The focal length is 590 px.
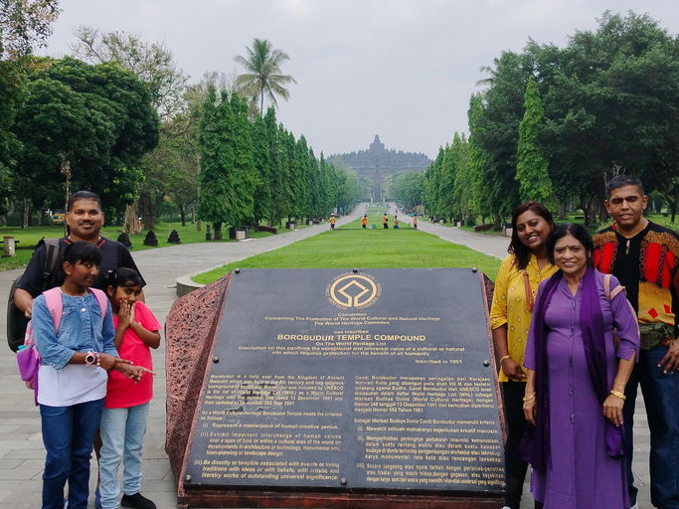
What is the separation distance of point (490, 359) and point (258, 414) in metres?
1.37

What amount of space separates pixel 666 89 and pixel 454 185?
24.0 meters

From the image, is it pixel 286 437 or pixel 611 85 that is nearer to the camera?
pixel 286 437

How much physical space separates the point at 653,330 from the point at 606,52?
30408 millimetres

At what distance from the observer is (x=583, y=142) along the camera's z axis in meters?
29.2

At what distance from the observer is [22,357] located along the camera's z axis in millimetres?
2781

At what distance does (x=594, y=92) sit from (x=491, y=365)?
2694 cm

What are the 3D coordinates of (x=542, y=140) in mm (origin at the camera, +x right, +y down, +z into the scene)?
(10251, -5756, 29560)

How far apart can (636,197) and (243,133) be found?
106ft

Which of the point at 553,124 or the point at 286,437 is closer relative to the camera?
the point at 286,437

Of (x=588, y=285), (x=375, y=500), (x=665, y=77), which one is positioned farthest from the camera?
(x=665, y=77)

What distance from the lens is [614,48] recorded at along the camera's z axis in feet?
95.0

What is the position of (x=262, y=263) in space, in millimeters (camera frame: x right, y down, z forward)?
(-1582, 194, 12154)

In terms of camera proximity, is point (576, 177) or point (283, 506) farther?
point (576, 177)

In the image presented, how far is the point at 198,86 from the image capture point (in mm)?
37523

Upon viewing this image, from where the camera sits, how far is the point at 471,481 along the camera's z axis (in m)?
2.98

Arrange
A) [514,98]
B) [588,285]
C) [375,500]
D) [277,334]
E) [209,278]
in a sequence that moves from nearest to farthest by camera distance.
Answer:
[588,285], [375,500], [277,334], [209,278], [514,98]

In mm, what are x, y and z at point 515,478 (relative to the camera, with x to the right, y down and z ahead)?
(886, 1129, 2948)

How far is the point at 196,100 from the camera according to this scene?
35204 mm

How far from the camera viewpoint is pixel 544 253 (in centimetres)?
298

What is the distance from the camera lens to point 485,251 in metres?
18.9

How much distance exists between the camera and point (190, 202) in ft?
155

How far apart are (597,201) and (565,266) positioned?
3903 cm
